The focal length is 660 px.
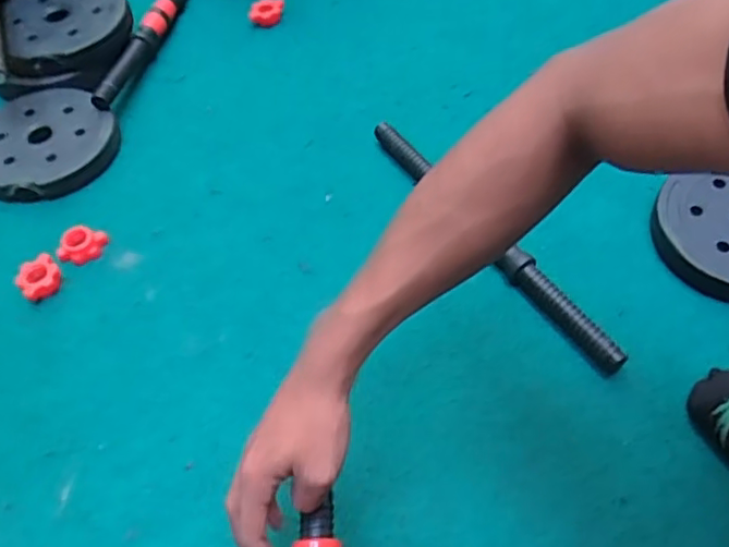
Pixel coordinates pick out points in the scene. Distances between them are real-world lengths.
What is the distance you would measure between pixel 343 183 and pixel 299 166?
0.067m

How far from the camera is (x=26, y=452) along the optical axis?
2.069 ft

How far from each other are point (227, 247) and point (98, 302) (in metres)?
0.144

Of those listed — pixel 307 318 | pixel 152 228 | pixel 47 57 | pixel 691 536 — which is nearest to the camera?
pixel 691 536

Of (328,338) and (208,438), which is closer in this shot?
(328,338)

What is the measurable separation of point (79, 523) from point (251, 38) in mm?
661

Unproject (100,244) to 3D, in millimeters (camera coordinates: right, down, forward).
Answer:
(-286, -32, 737)

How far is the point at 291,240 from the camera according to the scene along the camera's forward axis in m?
0.738

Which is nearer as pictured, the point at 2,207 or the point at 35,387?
the point at 35,387

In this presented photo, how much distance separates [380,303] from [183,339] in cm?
33.3

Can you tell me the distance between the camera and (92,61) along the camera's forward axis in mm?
866

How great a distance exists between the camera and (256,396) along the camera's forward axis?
2.127 ft

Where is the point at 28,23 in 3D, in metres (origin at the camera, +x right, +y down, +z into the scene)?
(-0.440, -0.330, 0.888)

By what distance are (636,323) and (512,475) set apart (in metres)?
0.206

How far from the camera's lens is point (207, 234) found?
0.746 m

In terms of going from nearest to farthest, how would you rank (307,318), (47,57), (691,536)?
(691,536)
(307,318)
(47,57)

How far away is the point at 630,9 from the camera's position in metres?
1.053

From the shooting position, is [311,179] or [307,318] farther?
[311,179]

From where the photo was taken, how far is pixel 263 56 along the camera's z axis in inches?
36.77

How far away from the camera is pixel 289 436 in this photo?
0.429 m

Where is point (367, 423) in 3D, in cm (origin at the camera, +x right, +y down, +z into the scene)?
(0.4, 13.5, 59.9)

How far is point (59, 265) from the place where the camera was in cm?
73.2

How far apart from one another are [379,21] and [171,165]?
0.357 metres
